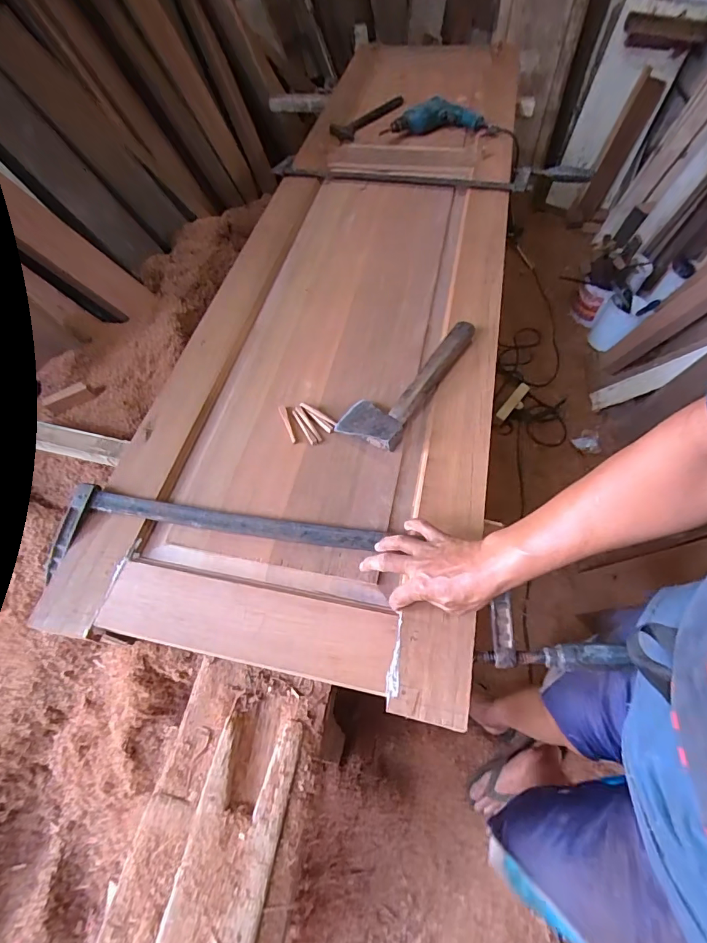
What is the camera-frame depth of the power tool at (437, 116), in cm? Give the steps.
Edge pixels: (387, 130), (487, 124)
Real size across the line of sight ≈ 30.2 cm
Size in pixels = √((487 - 387)² + (130 - 124)²) = 100 px
Focal length ≈ 440 px
Depth = focal length · real size / size in pixels = 440 · 30.2 / 100 = 132.9 cm
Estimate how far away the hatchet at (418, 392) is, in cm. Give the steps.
Edge pixels: (360, 439), (473, 326)
Real size across the line of sight ≈ 28.4 cm
Size in pixels = √((473 - 360)² + (439 - 326)²) = 160 px
Depth = focal length · real size / size in pixels = 440 · 28.4 / 160 = 78.1 cm
